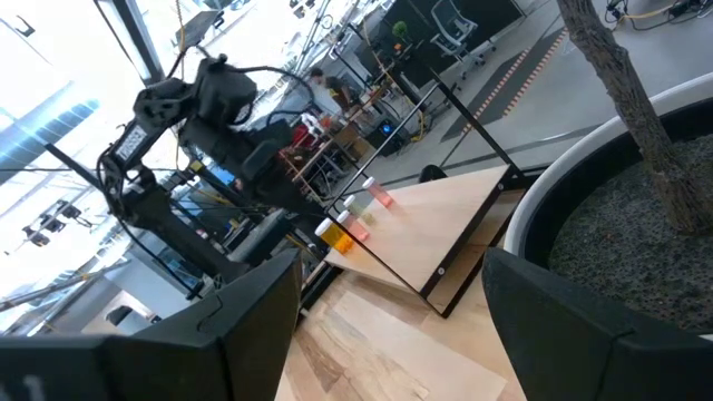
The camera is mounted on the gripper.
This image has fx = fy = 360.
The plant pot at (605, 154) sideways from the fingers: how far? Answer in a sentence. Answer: It's 114 mm right.
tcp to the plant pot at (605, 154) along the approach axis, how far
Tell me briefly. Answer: Still 83 mm.
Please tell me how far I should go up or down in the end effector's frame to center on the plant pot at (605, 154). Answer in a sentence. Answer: Move 15 mm up.
